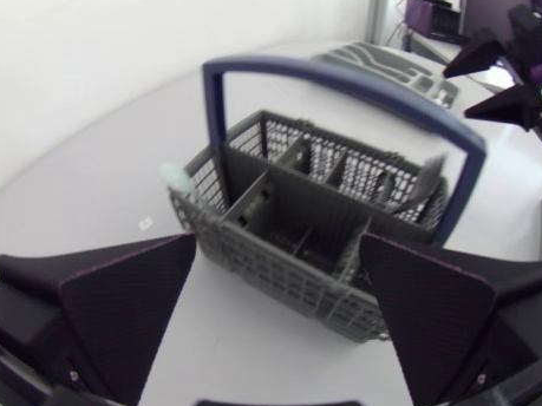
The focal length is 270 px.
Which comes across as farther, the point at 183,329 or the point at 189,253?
the point at 183,329

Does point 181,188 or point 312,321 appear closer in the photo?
point 181,188

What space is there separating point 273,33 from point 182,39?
352mm

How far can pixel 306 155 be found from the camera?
0.289 meters

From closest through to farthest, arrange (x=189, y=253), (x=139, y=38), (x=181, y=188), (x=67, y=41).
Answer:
(x=189, y=253) < (x=181, y=188) < (x=67, y=41) < (x=139, y=38)

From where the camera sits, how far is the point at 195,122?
0.487m

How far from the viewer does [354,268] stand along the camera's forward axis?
0.193 metres

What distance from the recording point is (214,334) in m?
0.249

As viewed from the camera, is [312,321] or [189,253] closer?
[189,253]

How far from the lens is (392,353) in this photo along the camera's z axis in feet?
0.739

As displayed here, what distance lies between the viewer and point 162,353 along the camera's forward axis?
0.232 meters

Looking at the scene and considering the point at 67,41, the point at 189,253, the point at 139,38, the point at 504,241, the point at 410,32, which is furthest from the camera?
the point at 410,32

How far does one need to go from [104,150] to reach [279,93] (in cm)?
38.9

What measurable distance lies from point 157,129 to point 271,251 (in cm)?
41.4

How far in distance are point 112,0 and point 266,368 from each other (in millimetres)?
702

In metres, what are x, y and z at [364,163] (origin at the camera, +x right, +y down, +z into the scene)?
(0.097, -0.040, 0.265)

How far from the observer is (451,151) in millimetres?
420

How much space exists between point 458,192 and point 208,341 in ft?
0.839

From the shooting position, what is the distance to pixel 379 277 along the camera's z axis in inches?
3.55

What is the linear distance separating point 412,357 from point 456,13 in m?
1.552

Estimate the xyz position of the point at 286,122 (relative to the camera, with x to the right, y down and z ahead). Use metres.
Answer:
(0.017, -0.088, 0.282)

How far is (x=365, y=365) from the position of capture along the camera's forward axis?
22.1cm

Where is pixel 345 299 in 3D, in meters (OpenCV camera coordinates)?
(0.050, 0.067, 0.170)
